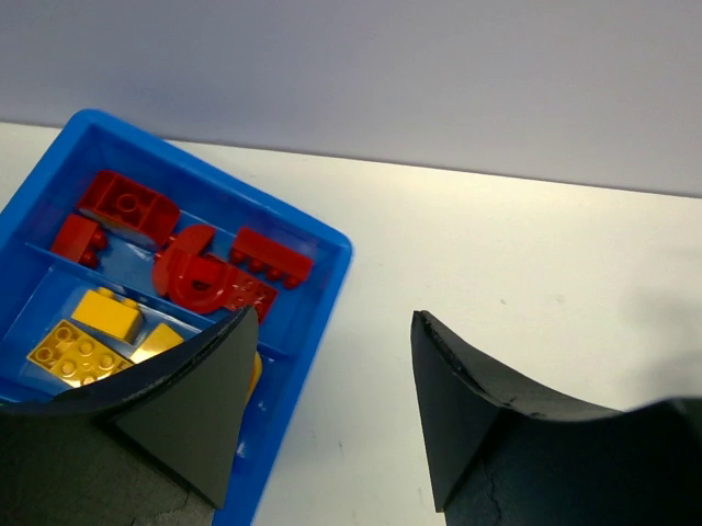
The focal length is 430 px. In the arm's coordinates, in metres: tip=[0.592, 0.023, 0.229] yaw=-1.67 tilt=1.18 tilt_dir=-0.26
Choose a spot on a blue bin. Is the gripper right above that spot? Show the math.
Blue bin: pixel (45, 285)
Going straight down, the gripper lands at: (247, 355)
Offset right in the image ≈ -0.146 m
Offset up in the image ≈ 0.043 m
Image right, in the arm's axes = (cos(yaw), sin(yaw)) = (cos(-1.67), sin(-1.67)) = (-0.099, -0.995)
Image up, in the arm's axes = (-sin(yaw), cos(yaw)) = (0.995, -0.099)
Move = offset right × image right + offset up × image up = -0.146 × (-0.099, -0.995) + 0.043 × (0.995, -0.099) = (0.057, 0.141) m
Goal = tip + move = (0.592, 0.023) + (0.057, 0.141) = (0.649, 0.164) m
Length of the move = √(0.057² + 0.141²) = 0.152 m
Lined up (within 0.02 m)? 0.152 ≥ 0.02, so no
